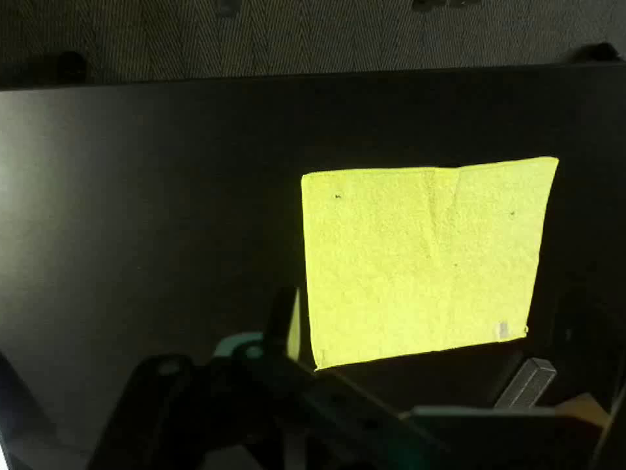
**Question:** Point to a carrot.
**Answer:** can't see any carrot

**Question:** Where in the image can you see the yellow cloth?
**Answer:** (420, 261)

